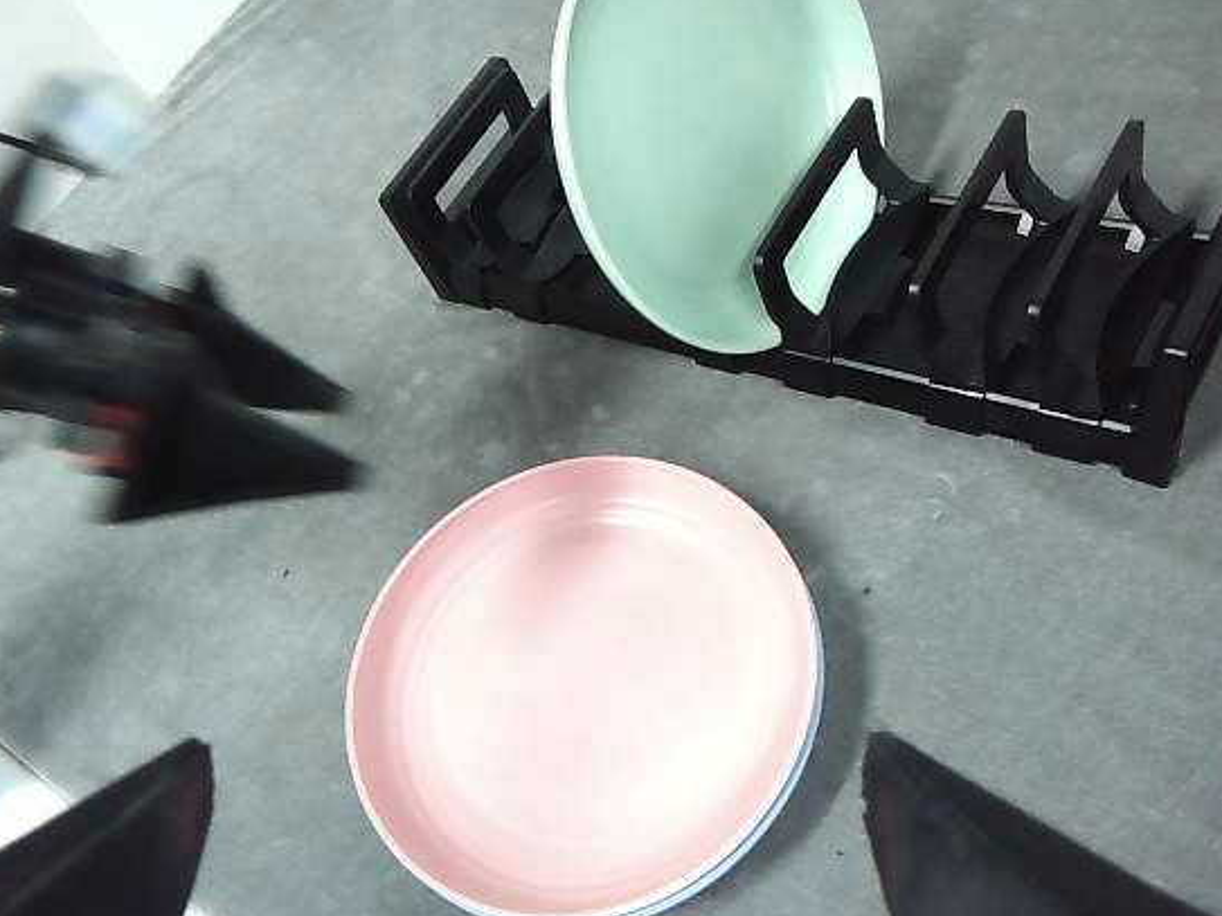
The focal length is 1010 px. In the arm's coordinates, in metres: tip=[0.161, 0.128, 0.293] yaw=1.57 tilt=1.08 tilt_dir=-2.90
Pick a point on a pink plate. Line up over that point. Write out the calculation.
Pink plate: at (581, 710)
Spot straight below the gripper: below the picture
Error right in the picture ≈ -0.093 m
Error up in the picture ≈ 0.147 m
Picture right, in the arm's axes = (cos(yaw), sin(yaw)) = (cos(1.57), sin(1.57)) = (0.001, 1.000)
Picture up, in the arm's axes = (-sin(yaw), cos(yaw)) = (-1.000, 0.001)
Move = error right × picture right + error up × picture up = -0.093 × (0.001, 1.000) + 0.147 × (-1.000, 0.001) = (-0.147, -0.093) m
Goal = tip + move = (0.161, 0.128) + (-0.147, -0.093) = (0.014, 0.035) m
Distance to move = √((-0.147)² + (-0.093)²) = 0.174 m
Lined up before moving (within 0.02 m)? 0.174 ≥ 0.02, so no
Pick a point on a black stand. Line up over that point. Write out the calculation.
Black stand: at (1052, 325)
Spot straight below the gripper: below the picture
Error right in the picture ≈ 0.119 m
Error up in the picture ≈ 0.242 m
Picture right, in the arm's axes = (cos(yaw), sin(yaw)) = (cos(1.57), sin(1.57)) = (0.001, 1.000)
Picture up, in the arm's axes = (-sin(yaw), cos(yaw)) = (-1.000, 0.001)
Move = error right × picture right + error up × picture up = 0.119 × (0.001, 1.000) + 0.242 × (-1.000, 0.001) = (-0.242, 0.119) m
Goal = tip + move = (0.161, 0.128) + (-0.242, 0.119) = (-0.081, 0.247) m
Distance to move = √((-0.242)² + 0.119²) = 0.270 m
Lined up before moving (within 0.02 m)? 0.270 ≥ 0.02, so no
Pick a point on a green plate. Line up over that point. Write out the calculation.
Green plate: at (696, 100)
Spot straight below the gripper: below the picture
Error right in the picture ≈ 0.011 m
Error up in the picture ≈ 0.377 m
Picture right, in the arm's axes = (cos(yaw), sin(yaw)) = (cos(1.57), sin(1.57)) = (0.001, 1.000)
Picture up, in the arm's axes = (-sin(yaw), cos(yaw)) = (-1.000, 0.001)
Move = error right × picture right + error up × picture up = 0.011 × (0.001, 1.000) + 0.377 × (-1.000, 0.001) = (-0.377, 0.011) m
Goal = tip + move = (0.161, 0.128) + (-0.377, 0.011) = (-0.216, 0.139) m
Distance to move = √((-0.377)² + 0.011²) = 0.377 m
Lined up before moving (within 0.02 m)? 0.377 ≥ 0.02, so no
